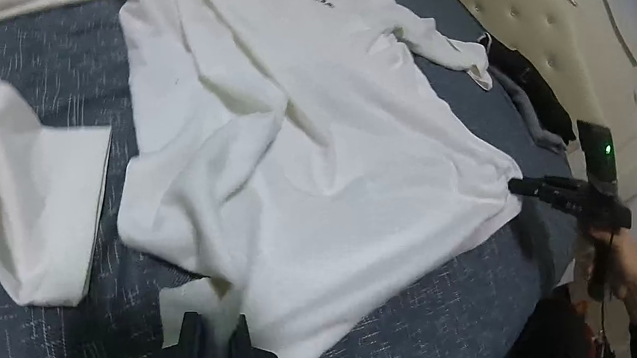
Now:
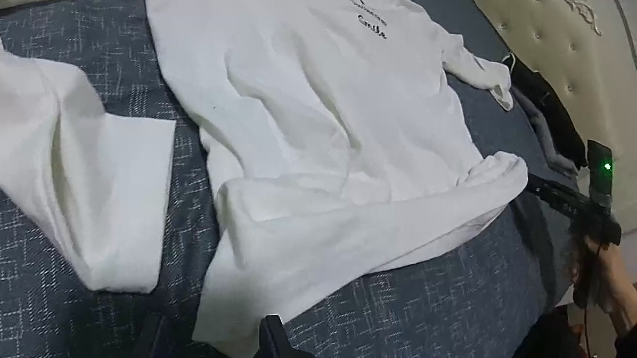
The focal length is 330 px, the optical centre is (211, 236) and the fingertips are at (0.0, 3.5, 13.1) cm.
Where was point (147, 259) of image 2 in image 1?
[74, 271]
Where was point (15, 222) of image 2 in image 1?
out of view
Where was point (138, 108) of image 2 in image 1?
[75, 119]
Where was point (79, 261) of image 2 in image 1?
[8, 277]
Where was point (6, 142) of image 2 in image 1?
out of view
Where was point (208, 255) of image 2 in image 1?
[141, 264]
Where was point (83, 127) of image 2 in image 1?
[14, 143]
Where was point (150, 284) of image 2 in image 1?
[76, 297]
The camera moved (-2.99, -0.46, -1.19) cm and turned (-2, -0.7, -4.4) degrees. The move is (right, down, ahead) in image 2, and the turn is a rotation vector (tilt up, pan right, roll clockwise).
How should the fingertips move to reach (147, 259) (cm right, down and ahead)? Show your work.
In image 1: (74, 271)
Lens distortion: too large to triangulate
Depth ≈ 15.2 cm
Right of the camera = (x - centre x) * depth / focal length = (147 - 211) * 15.2 / 330 = -2.9 cm
Down from the camera = (y - centre y) * depth / focal length = (259 - 236) * 15.2 / 330 = 1.1 cm
From the fingertips = (right, down, depth) - fingertips = (-2.9, 1.1, 15.2) - (0.0, 3.5, 13.1) = (-2.9, -2.4, 2.1) cm
Would the fingertips close on that exact spot? no
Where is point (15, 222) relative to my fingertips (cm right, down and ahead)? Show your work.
In image 1: out of view, so can't triangulate
Depth ≈ 14.4 cm
Right of the camera ≈ -9.8 cm
Down from the camera ≈ -0.7 cm
From the fingertips = (right, down, depth) - fingertips = (-9.8, -0.7, 14.4) - (0.0, 3.5, 13.1) = (-9.8, -4.2, 1.3) cm
Would the fingertips close on that exact spot? no
